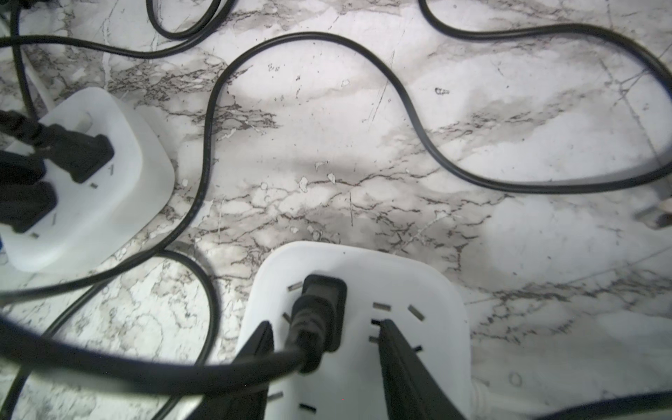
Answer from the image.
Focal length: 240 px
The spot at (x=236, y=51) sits 7.5 in from the camera.
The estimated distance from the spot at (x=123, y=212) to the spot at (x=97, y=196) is 0.6 in.
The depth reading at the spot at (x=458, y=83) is 6.2 in.
